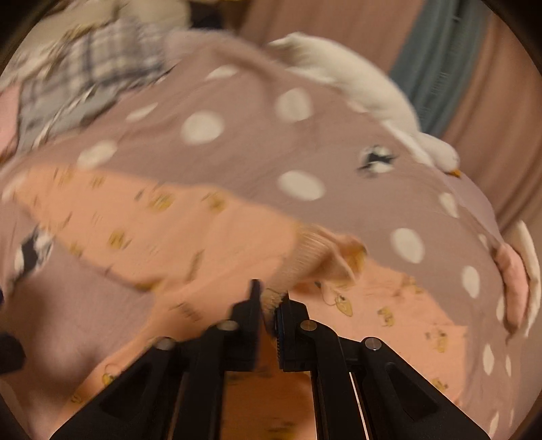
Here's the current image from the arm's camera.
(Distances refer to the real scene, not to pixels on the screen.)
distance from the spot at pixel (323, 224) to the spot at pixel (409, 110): 19.7 inches
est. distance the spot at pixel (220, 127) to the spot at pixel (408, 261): 13.3 inches
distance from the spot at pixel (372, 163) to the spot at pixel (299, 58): 11.2 inches
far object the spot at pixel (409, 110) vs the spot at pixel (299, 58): the spot at pixel (409, 110)
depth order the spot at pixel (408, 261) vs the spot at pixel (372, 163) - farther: the spot at pixel (372, 163)
